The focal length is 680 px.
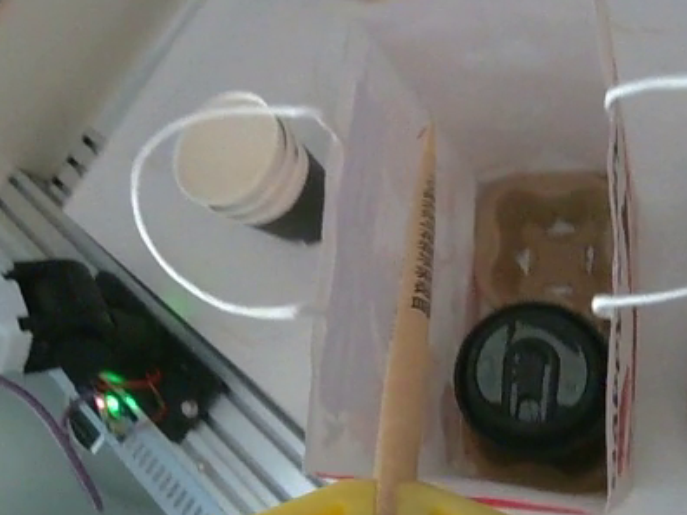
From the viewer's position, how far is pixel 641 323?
1.528ft

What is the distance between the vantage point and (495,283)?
0.480 m

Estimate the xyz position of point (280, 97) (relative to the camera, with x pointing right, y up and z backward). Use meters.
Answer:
(-0.061, 0.156, -0.673)

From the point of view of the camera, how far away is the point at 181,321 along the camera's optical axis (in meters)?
0.646

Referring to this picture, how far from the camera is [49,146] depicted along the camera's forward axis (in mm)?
831

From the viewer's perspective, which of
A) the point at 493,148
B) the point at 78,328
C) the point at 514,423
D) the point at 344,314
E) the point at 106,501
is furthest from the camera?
the point at 106,501

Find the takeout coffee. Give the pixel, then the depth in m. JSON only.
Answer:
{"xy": [529, 377], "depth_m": 0.362}

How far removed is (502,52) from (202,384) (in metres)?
0.397

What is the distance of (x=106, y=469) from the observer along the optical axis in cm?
63.8

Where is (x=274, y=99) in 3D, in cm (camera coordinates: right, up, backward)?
(-6.6, 15.5, -67.5)

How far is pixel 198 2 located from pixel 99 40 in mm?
130

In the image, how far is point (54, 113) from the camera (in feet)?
2.672

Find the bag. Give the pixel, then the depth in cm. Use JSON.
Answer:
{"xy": [503, 77], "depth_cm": 36.3}

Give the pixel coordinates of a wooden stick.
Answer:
[408,306]

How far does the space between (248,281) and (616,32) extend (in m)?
0.377

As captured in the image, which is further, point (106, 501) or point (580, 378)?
point (106, 501)

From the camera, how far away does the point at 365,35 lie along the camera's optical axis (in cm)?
32.6

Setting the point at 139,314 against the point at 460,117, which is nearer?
the point at 460,117

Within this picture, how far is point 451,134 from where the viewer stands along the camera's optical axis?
1.423ft

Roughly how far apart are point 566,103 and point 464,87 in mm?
60
